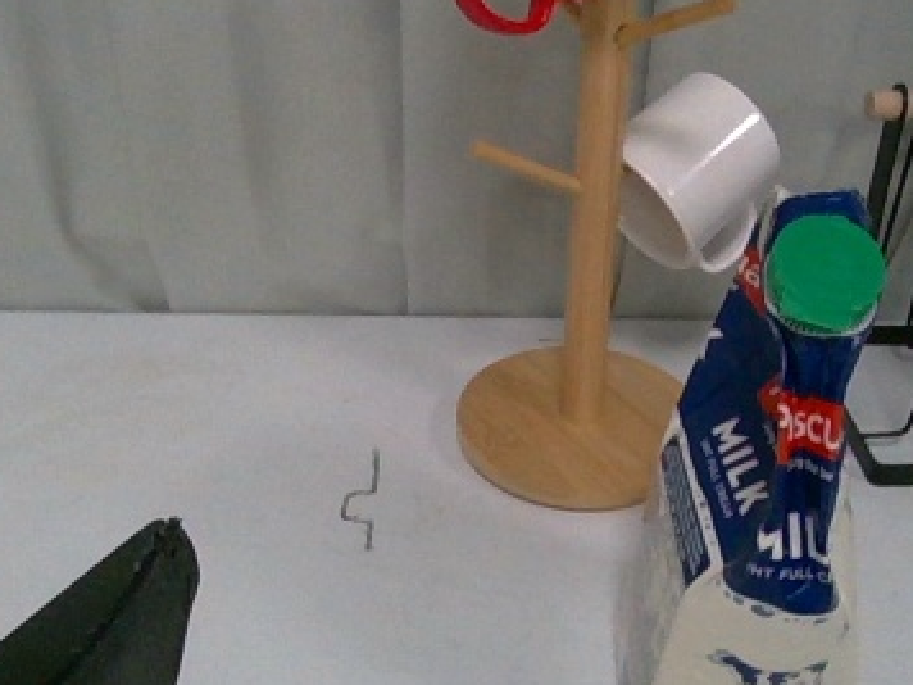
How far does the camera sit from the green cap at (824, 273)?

26.9 centimeters

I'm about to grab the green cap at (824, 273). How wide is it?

3.0 centimeters

